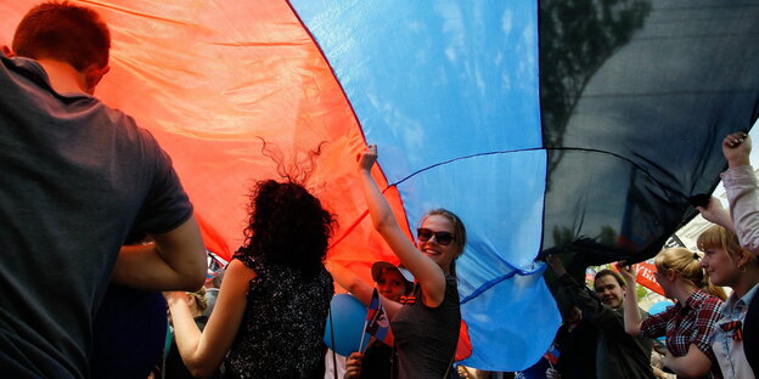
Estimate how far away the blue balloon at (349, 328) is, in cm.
229.3
